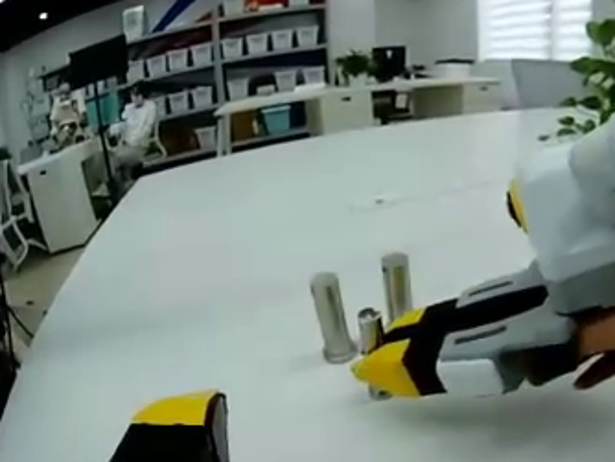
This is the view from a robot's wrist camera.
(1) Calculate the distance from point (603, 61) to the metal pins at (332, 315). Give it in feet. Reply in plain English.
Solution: Estimated: 2.6 ft.
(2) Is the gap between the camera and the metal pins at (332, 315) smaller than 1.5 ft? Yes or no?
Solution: yes
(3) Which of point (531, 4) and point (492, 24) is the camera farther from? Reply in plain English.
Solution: Point (492, 24) lies farther out.
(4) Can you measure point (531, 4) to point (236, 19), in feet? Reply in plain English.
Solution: About 11.4 ft, straight-line.
